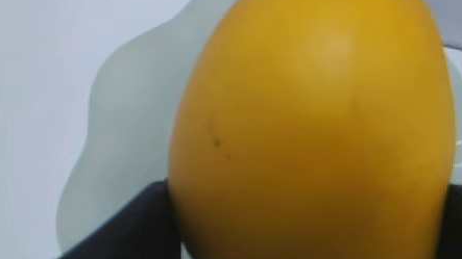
The depth of the mango at (313, 154) is 88 mm.
In the eye-in-hand camera, the up/down gap between the gripper's aim and the mango at (313, 154) is 30 mm up.
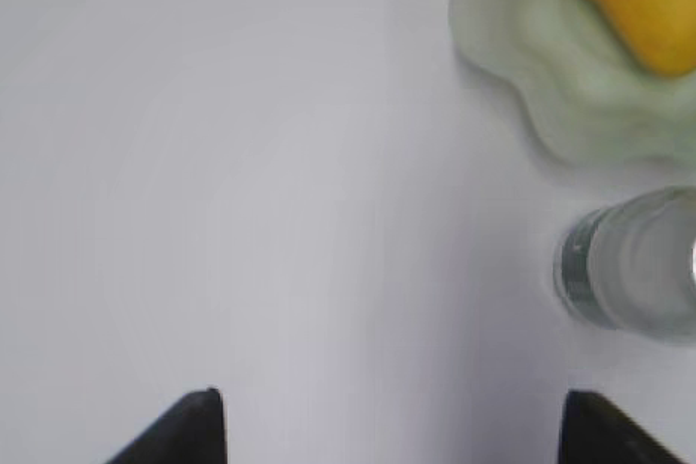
The depth of the bottle is 223 mm.
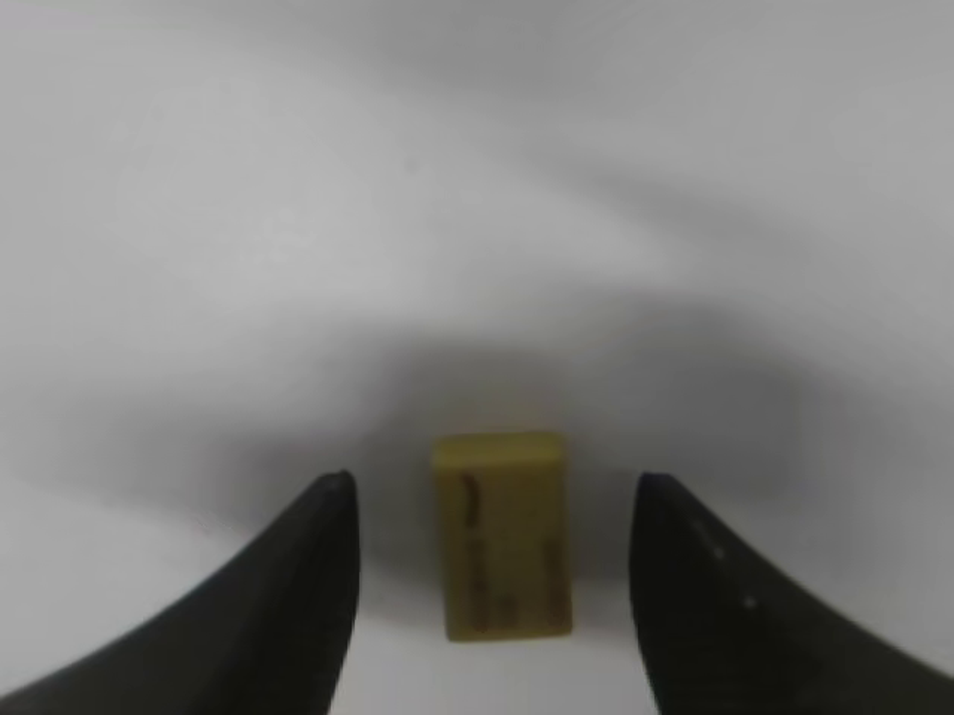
The depth of the yellow eraser is 117 mm.
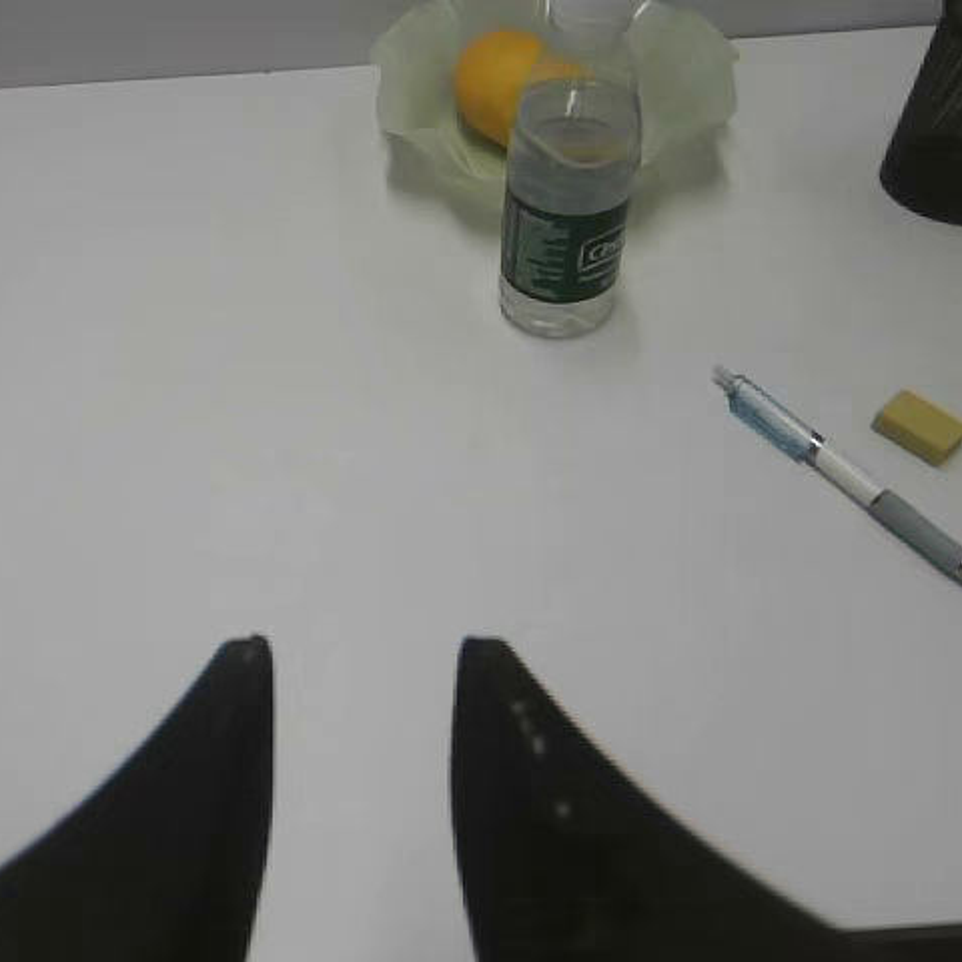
The depth of the eraser is 438 mm.
